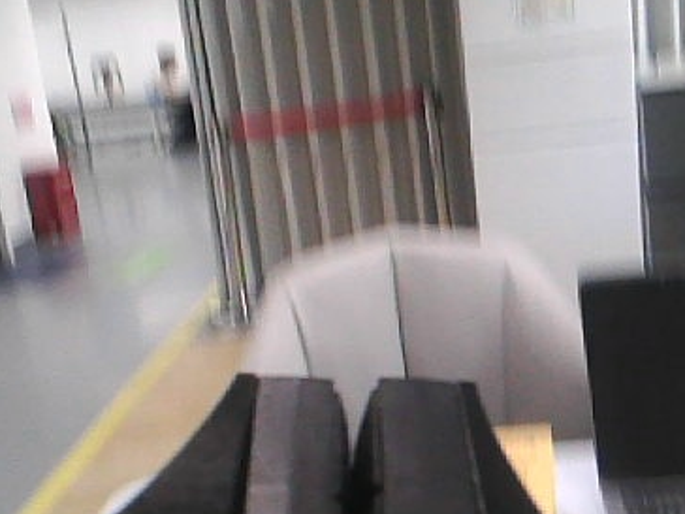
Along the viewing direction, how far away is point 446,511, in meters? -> 0.087
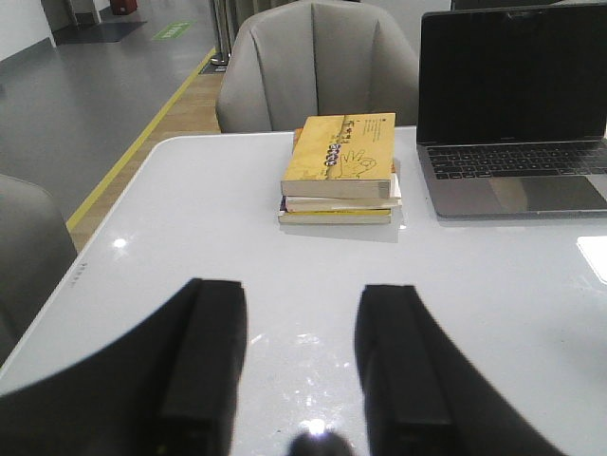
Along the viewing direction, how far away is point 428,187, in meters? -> 0.690
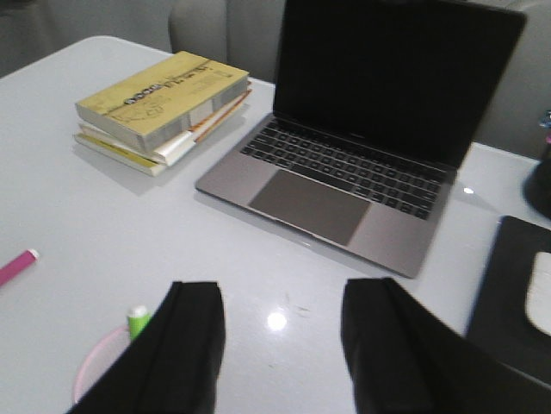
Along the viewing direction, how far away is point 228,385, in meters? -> 0.387
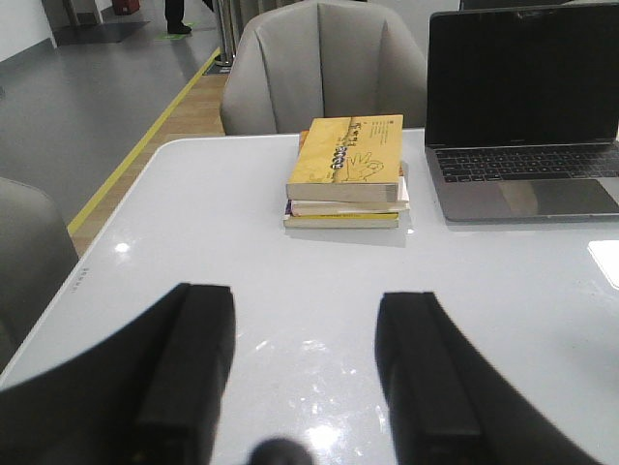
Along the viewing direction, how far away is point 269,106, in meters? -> 1.102
